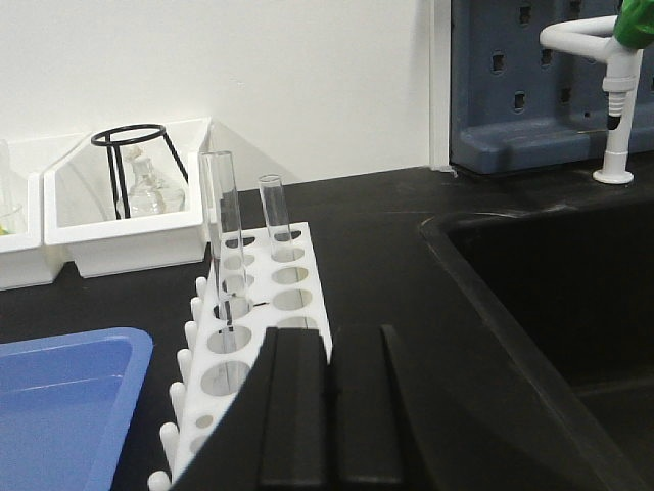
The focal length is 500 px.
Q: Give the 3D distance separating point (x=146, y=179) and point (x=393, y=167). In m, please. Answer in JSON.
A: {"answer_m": 0.362}
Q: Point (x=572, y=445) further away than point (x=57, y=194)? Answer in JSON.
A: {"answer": false}
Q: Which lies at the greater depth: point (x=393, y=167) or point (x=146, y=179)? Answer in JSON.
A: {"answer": "point (x=393, y=167)"}
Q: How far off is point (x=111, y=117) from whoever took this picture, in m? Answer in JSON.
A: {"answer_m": 0.687}
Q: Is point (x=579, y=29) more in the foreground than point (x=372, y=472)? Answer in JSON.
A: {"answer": false}
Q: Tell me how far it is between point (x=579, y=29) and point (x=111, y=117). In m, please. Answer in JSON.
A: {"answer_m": 0.583}
